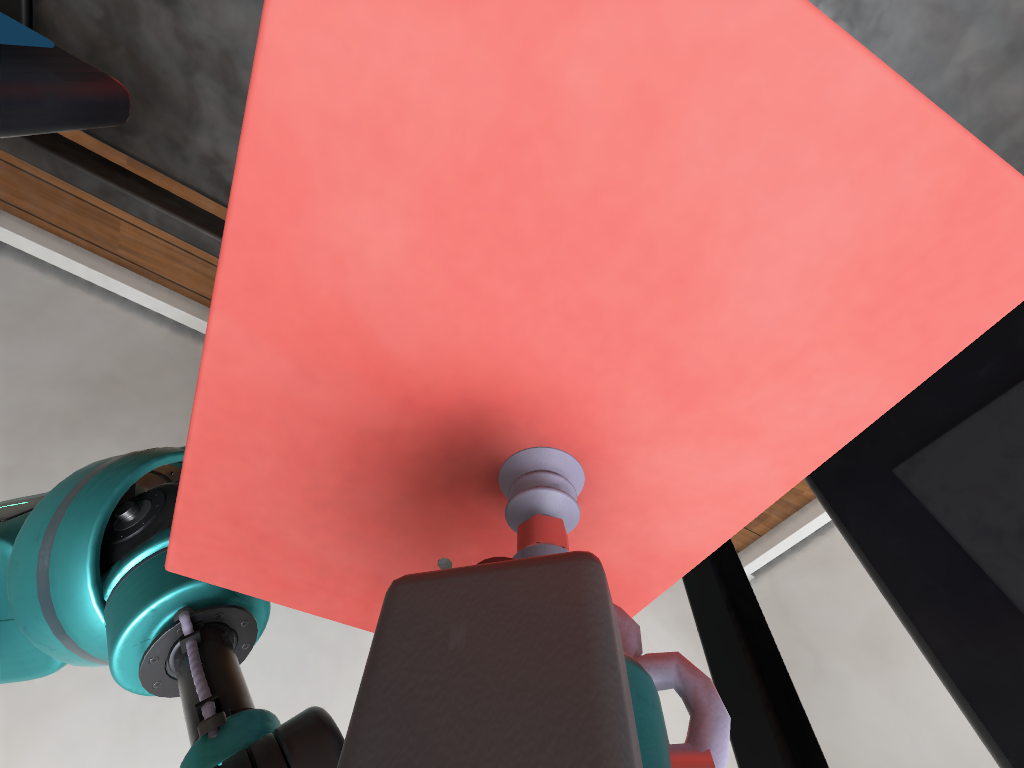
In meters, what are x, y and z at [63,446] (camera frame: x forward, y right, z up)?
(1.094, -1.067, -0.149)

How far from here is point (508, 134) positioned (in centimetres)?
8.6

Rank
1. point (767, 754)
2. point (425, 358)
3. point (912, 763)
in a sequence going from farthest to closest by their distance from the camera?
point (912, 763) → point (767, 754) → point (425, 358)

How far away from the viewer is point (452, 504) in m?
0.140

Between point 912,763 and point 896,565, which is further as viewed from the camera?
point 912,763

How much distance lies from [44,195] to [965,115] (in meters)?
2.096

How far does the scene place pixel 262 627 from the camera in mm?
383

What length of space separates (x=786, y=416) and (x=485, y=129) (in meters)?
0.099

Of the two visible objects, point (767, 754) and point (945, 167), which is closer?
point (945, 167)

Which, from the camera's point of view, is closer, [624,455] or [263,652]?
[624,455]

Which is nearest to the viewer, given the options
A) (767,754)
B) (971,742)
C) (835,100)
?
(835,100)

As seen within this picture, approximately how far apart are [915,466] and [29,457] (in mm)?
1652

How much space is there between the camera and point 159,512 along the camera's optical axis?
0.397m

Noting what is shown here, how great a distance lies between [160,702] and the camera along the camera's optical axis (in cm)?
86.3

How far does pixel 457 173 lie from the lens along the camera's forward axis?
0.090 metres

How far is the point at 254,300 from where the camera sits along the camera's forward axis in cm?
10.6

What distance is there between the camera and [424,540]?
15.0 cm

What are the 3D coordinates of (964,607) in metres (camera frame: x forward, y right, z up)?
(0.458, 0.450, -0.222)

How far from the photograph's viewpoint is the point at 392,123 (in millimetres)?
85

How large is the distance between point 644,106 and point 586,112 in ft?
0.034

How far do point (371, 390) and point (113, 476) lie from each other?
0.404m

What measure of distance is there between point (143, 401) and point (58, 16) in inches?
41.52

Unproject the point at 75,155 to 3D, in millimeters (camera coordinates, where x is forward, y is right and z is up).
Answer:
(536, -509, 266)
